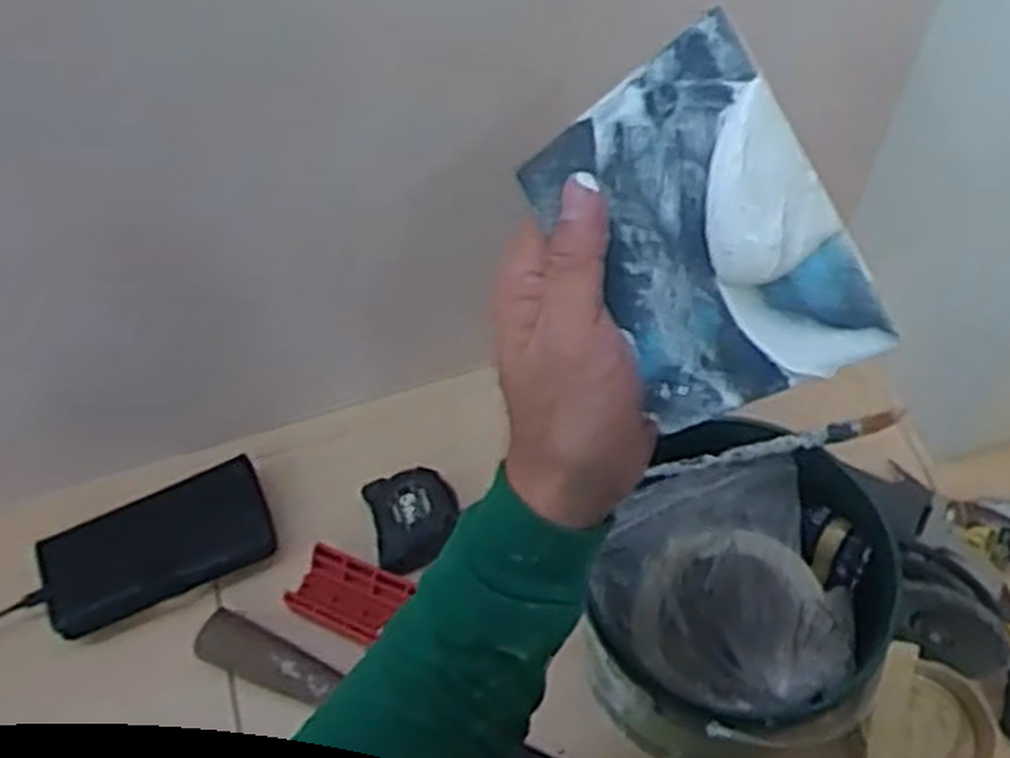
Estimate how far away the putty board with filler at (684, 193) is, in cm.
39.6
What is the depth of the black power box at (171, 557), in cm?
77.1
